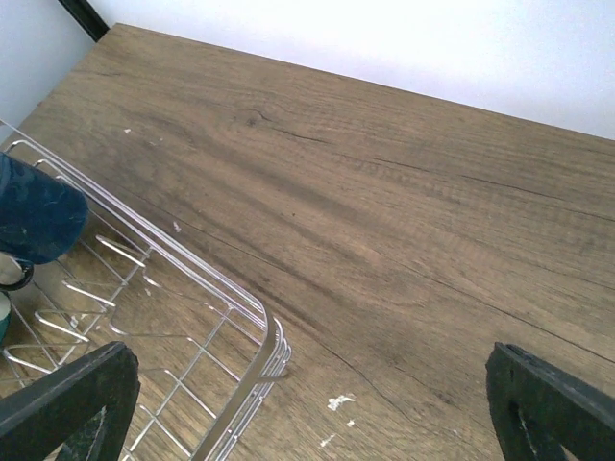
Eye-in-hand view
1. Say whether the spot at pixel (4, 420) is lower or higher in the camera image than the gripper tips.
Lower
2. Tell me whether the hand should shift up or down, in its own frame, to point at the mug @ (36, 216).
Down
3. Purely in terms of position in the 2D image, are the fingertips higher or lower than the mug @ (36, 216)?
Lower
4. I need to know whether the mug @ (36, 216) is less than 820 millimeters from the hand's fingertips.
Yep
